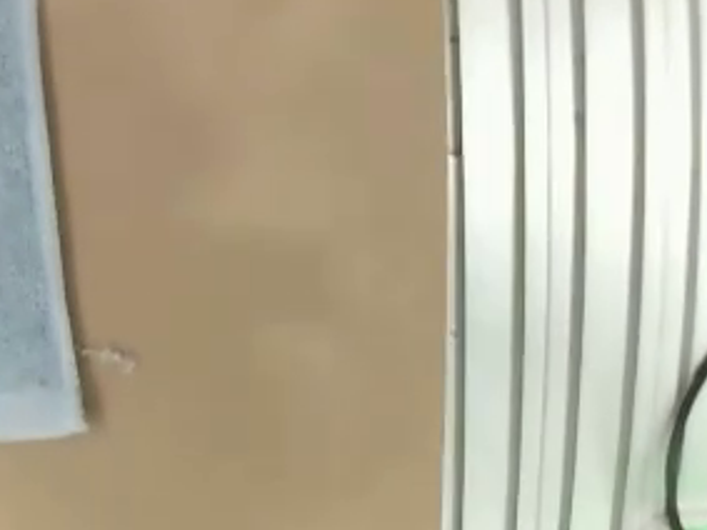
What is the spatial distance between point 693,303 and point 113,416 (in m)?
0.295

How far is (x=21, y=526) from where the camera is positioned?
32.1 centimetres

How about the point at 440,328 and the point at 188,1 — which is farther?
the point at 440,328

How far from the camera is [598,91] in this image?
42.3cm

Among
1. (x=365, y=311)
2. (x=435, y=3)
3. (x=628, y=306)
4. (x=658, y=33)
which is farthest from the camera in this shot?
(x=628, y=306)

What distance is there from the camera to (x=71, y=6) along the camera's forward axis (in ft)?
0.921

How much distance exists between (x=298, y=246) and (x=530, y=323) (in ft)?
0.611

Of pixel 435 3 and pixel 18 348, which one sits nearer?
pixel 435 3

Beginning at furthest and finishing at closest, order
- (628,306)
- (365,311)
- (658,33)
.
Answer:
1. (628,306)
2. (658,33)
3. (365,311)

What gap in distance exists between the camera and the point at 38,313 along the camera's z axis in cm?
30.2

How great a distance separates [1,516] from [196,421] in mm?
90

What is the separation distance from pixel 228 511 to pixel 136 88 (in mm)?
153

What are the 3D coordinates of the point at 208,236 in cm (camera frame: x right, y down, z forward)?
(-4.8, -1.0, 29.7)

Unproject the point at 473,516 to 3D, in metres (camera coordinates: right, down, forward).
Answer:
(0.066, 0.133, 0.471)

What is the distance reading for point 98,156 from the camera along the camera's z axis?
0.291 metres

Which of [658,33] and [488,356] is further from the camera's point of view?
[488,356]

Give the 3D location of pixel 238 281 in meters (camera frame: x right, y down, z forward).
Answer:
(-0.038, 0.005, 0.300)

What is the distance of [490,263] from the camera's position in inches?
17.35

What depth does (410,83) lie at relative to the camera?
28.6 centimetres

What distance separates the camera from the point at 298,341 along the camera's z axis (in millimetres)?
304

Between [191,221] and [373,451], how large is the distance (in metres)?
0.102

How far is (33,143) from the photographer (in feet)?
0.951

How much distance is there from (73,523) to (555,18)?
0.309m
